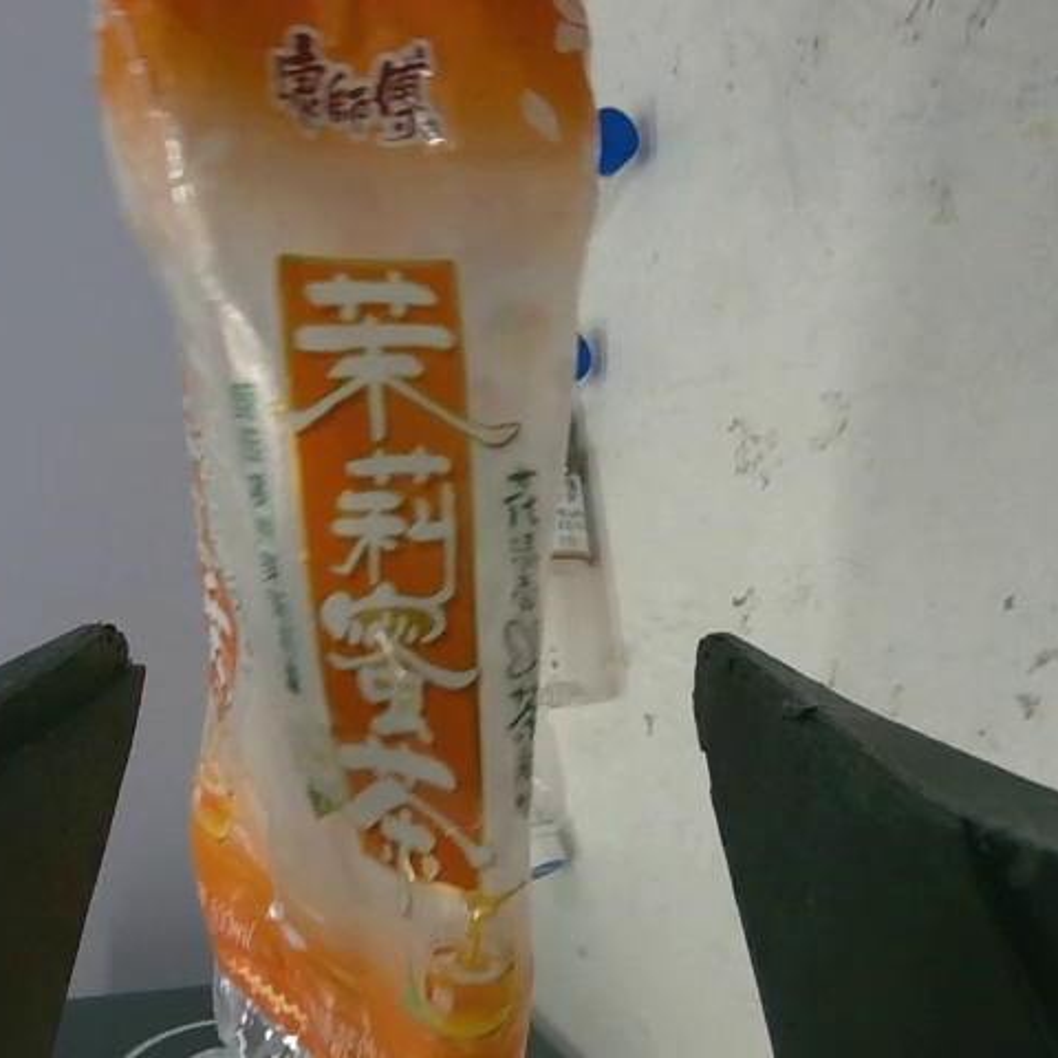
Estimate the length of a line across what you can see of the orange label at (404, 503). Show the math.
Physical size ≈ 8.0 cm
Edges: (393, 262), (422, 879)
Size in the image = √((422 - 393)² + (879 - 262)²) = 618 px
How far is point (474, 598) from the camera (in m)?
0.118
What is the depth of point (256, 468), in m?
0.115
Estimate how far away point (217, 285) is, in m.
0.109
